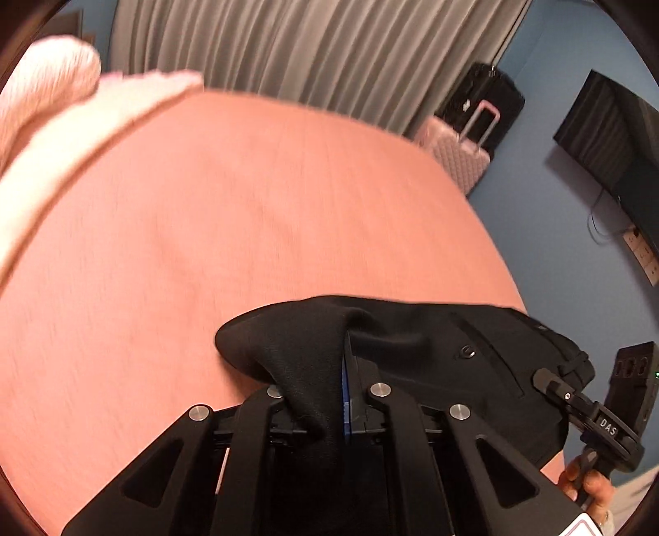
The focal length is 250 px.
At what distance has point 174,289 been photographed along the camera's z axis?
0.255 meters

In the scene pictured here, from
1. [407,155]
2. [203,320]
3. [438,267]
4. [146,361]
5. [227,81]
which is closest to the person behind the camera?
[146,361]

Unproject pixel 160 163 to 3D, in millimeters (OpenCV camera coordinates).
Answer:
(-339, -224, 380)

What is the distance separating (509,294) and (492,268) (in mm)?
87

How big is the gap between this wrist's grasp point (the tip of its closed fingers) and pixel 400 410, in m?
0.062

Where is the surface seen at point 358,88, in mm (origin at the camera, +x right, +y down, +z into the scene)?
(154, -1105, 1194)

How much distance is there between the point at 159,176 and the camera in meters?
0.356

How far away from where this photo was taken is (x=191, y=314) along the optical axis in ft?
0.812

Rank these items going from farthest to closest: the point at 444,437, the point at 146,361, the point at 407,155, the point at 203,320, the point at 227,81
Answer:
the point at 227,81 > the point at 407,155 > the point at 203,320 > the point at 146,361 > the point at 444,437

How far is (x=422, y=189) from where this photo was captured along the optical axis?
71.3cm

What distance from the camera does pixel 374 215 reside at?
1.642ft

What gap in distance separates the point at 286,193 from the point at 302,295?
220 millimetres

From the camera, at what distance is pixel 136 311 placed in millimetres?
220

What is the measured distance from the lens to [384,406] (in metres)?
0.078

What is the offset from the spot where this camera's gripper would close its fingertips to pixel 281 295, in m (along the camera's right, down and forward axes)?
(-0.061, -0.011, 0.176)

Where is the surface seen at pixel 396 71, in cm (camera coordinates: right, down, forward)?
(37.8, -119.6, 109.4)

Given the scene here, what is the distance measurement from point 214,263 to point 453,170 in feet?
4.692

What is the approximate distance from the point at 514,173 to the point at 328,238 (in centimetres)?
134.7

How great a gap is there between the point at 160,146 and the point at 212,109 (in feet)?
1.047

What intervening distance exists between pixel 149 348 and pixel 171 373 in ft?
0.122

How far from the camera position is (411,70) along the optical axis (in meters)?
1.089

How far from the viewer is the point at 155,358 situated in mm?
202

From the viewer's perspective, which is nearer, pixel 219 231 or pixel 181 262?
pixel 181 262

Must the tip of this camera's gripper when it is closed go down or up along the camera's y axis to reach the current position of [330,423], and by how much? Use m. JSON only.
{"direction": "down", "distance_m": 0.019}

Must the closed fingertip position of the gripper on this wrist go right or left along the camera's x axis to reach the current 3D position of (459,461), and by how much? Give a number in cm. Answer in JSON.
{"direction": "right", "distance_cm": 3.6}

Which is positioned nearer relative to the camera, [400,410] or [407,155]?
[400,410]

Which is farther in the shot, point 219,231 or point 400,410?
point 219,231
